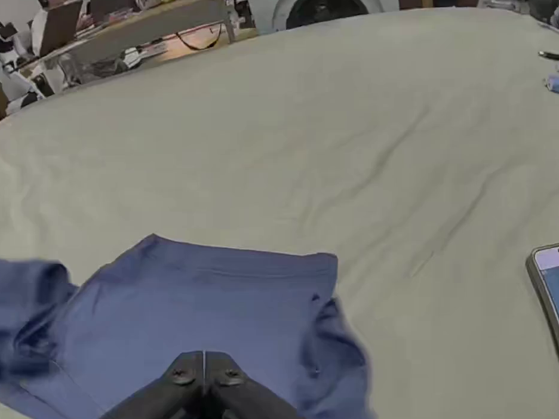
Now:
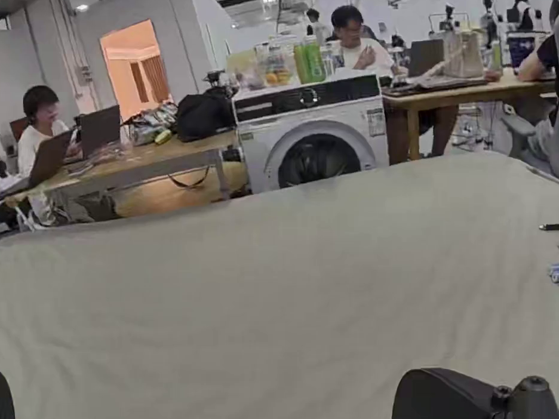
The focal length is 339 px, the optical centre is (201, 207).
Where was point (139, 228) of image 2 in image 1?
[144, 72]
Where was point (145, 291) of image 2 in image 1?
[136, 105]
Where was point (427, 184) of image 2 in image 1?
[427, 18]
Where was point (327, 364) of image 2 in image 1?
[291, 126]
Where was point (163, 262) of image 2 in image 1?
[158, 86]
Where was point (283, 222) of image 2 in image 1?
[276, 48]
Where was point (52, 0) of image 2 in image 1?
out of view
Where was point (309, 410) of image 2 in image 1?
[264, 158]
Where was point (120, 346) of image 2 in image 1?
[104, 142]
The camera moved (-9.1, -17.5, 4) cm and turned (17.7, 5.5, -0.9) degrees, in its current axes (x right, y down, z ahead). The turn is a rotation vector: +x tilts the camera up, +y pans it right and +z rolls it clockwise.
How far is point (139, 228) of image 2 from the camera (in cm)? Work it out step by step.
In image 1: (144, 72)
Lens distortion: too large to triangulate
Depth ≈ 105.5 cm
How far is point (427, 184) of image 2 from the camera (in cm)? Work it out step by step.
In image 1: (427, 18)
Lens distortion: too large to triangulate
Depth ≈ 78.6 cm
